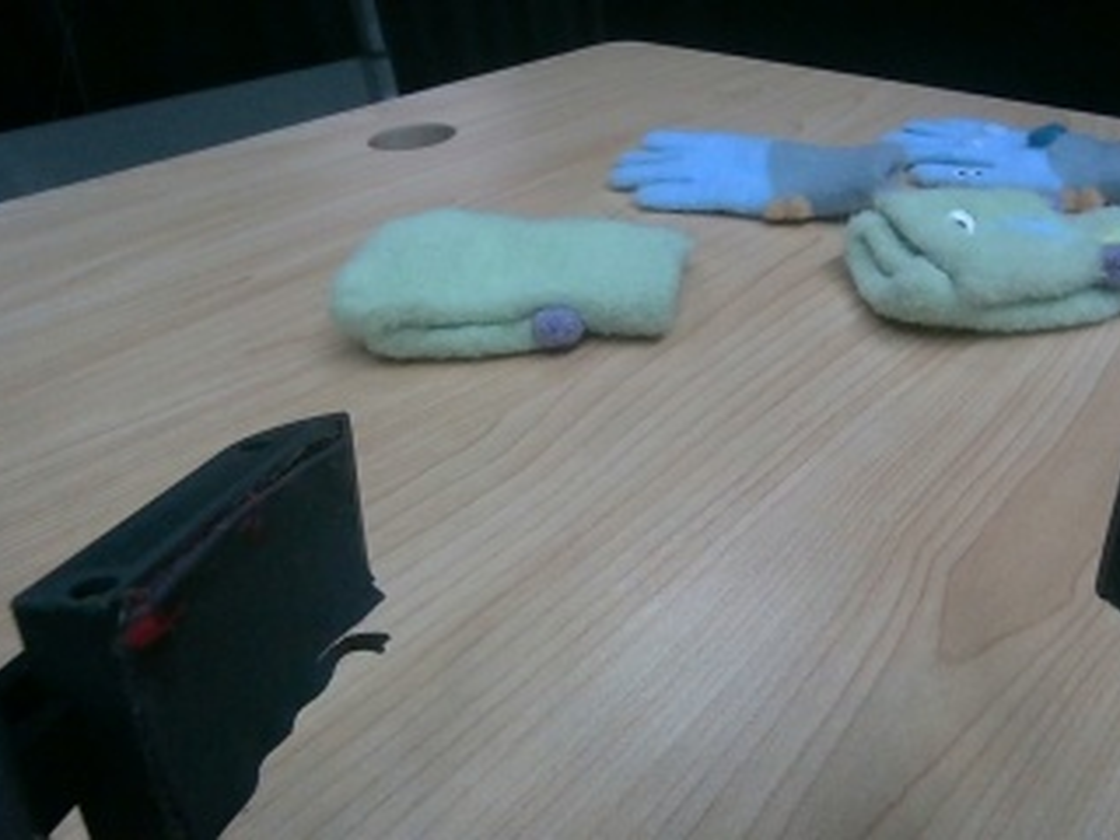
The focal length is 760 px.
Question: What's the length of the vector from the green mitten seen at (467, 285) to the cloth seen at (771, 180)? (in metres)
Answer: 0.151 metres

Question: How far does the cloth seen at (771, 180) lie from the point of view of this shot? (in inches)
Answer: 12.8 inches

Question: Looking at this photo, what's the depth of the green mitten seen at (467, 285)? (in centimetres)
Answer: 23.9 centimetres

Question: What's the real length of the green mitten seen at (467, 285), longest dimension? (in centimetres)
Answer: 10.6 centimetres

